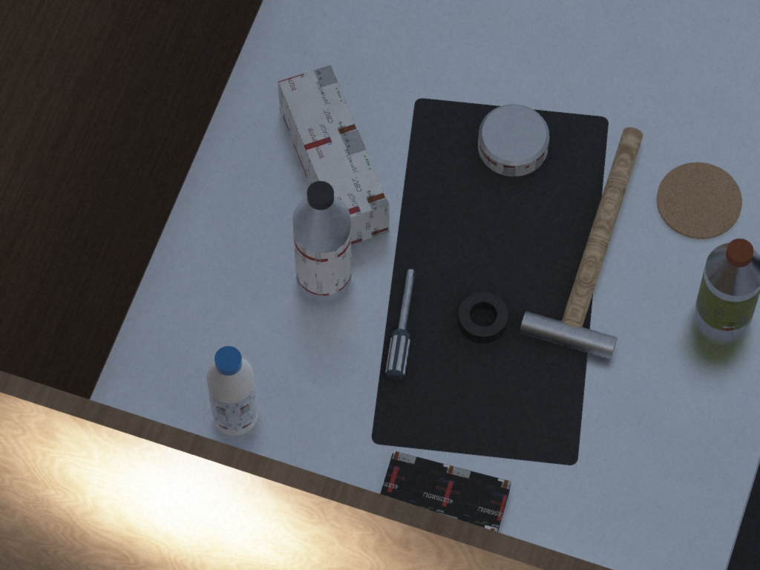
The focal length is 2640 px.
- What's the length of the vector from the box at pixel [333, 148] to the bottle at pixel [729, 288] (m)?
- The distance is about 0.50 m.
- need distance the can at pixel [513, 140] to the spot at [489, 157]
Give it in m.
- Around 0.04 m, point to point.
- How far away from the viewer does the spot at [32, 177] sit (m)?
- It's 3.11 m away.
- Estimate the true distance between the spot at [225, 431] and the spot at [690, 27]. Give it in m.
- Best guess: 0.78 m.
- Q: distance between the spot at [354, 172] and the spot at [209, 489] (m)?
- ~0.74 m
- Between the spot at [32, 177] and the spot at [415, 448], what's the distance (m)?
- Looks like 0.56 m.
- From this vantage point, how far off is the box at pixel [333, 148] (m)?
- 3.11 m, roughly.
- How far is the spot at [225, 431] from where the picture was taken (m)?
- Estimated at 3.02 m.
